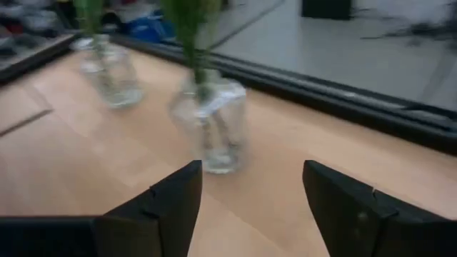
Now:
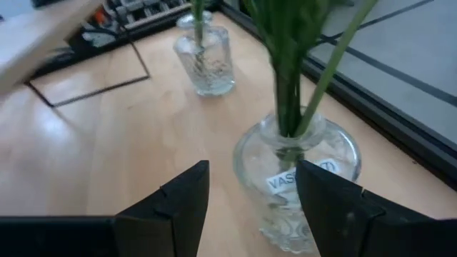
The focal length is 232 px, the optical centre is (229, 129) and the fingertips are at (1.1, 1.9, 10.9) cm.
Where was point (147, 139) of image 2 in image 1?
[76, 156]
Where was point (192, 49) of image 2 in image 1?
[97, 68]
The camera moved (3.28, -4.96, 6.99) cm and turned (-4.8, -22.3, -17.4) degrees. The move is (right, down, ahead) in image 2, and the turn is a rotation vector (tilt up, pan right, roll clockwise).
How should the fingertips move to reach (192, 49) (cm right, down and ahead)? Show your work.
Same point in image 1: (97, 68)
Lens distortion: small
With the camera's turn undone = (97, 68) rotated by (4.8, 22.3, 17.4) degrees = (220, 34)
Disparity in x = 220 − 192 = 28 px
Pixels from centre = 220 − 229 = -9 px
Depth = (focal length × move right − pixels from centre × move ahead) / disparity = (232 × 3.28 − (-9) × 6.99) / 28 = (760.96 − (-62.91)) / 28 = 823.87 / 28 = 29.4 cm
Right of the camera = (x − centre x) × depth / focal length = (192 − 229) × 29.4 / 232 = -4.7 cm
Down from the camera = (y − centre y) × depth / focal length = (49 − 129) × 29.4 / 232 = -10.1 cm
From the fingertips = (right, down, depth) − fingertips = (-4.7, -10.1, 29.4) − (1.1, 1.9, 10.9) = (-5.8, -12.0, 18.5) cm
Between the fingers? no
